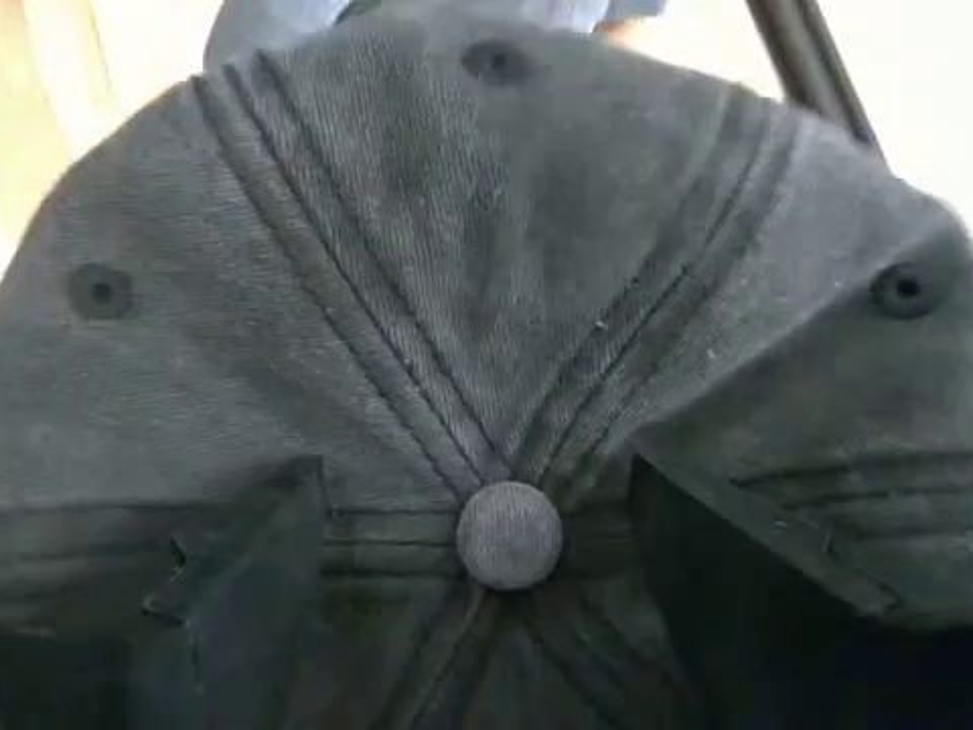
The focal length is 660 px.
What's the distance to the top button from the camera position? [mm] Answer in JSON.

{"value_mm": 102}

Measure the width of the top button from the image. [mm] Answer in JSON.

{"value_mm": 17}

